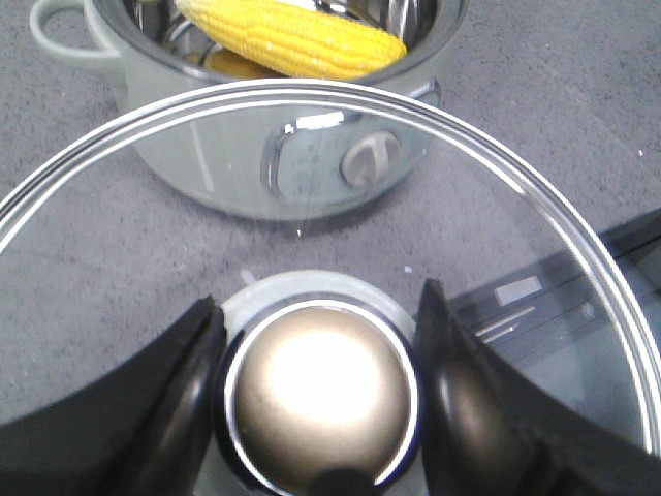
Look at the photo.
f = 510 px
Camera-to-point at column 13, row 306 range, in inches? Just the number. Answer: 12.9
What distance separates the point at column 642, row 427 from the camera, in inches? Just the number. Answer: 6.4
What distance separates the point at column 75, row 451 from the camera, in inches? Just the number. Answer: 2.4
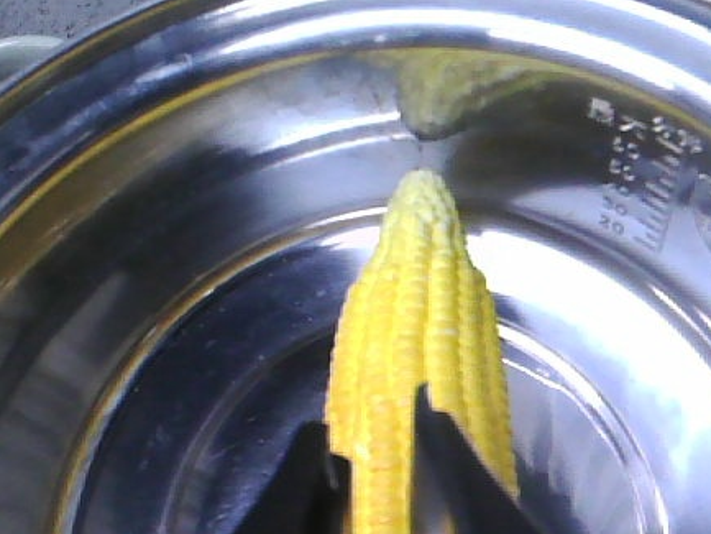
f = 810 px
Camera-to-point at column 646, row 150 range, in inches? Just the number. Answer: 6.8
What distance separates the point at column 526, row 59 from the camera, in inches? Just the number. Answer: 6.8
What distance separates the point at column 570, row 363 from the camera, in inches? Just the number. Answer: 8.6
